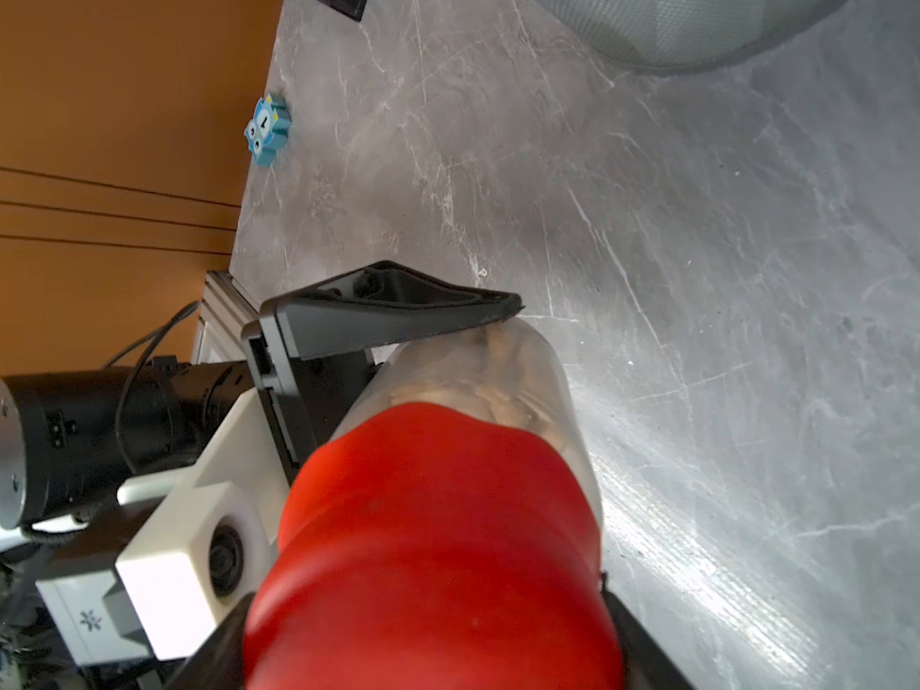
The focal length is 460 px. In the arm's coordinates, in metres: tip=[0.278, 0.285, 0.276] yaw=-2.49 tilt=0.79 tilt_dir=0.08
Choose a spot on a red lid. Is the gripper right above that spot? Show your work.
Red lid: at (426, 595)
Spot straight below the gripper: (431, 618)
Error right in the image: about 0.016 m
Error up in the image: about 0.019 m
Image right, in the arm's axes = (cos(yaw), sin(yaw)) = (cos(-2.49), sin(-2.49)) = (-0.795, -0.606)
Image up, in the arm's axes = (-sin(yaw), cos(yaw)) = (0.606, -0.795)
Move = error right * image right + error up * image up = 0.016 * (-0.795, -0.606) + 0.019 * (0.606, -0.795) = (-0.001, -0.025) m
Target = tip + move = (0.278, 0.285) + (-0.001, -0.025) = (0.277, 0.260) m
Distance to move = sqrt((-0.001)^2 + (-0.025)^2) = 0.025 m
Lined up (within 0.02 m)? 0.025 >= 0.02, so no
